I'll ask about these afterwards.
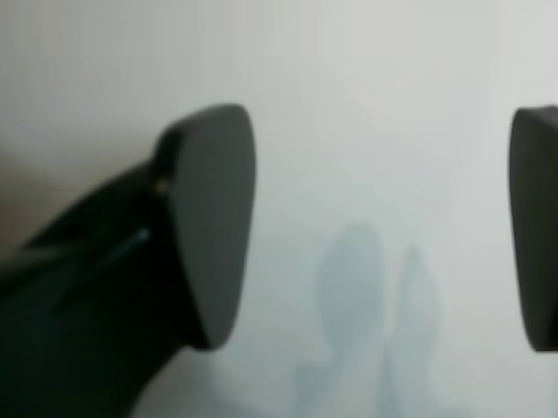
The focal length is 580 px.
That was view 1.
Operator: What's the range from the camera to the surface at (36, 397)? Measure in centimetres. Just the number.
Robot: 7.2
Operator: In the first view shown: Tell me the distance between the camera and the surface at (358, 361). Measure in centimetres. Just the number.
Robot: 24.5
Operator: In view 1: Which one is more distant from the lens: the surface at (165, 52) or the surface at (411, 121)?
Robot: surface at (165, 52)
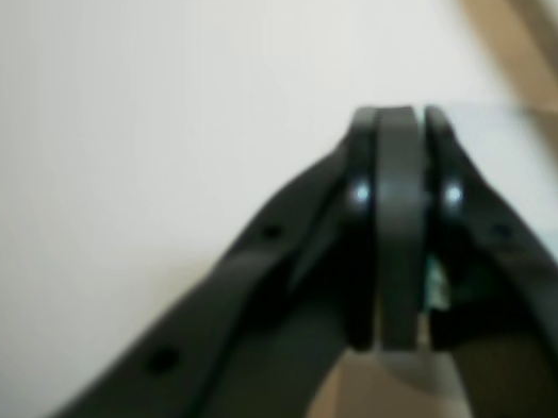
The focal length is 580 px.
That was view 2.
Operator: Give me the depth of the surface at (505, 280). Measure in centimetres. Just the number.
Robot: 7.4
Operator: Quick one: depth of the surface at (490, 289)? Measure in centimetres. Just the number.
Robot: 7.9
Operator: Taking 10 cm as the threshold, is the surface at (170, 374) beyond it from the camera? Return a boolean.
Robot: false
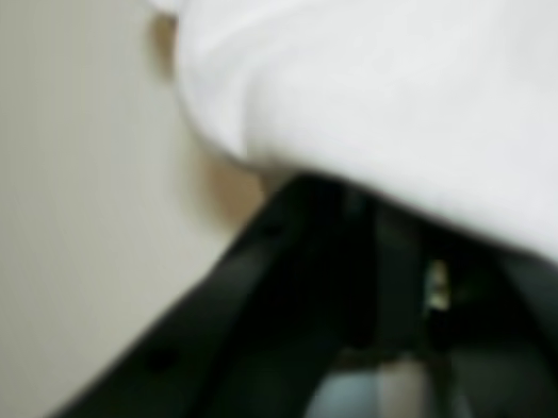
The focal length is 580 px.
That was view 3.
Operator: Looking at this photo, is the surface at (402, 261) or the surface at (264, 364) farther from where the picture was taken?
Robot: surface at (402, 261)
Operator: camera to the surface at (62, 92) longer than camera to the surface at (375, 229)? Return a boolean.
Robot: true
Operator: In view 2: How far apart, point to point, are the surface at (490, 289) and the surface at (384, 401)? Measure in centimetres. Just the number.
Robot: 7.9
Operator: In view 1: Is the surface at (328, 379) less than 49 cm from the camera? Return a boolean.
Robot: true
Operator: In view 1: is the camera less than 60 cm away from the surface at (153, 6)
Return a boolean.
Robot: true
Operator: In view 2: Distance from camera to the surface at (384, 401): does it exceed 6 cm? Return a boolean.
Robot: true
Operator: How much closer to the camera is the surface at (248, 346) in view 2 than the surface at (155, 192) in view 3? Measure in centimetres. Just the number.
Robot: 6.9
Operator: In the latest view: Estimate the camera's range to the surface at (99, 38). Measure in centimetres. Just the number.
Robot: 14.7
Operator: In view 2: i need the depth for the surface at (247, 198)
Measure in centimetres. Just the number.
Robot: 15.6
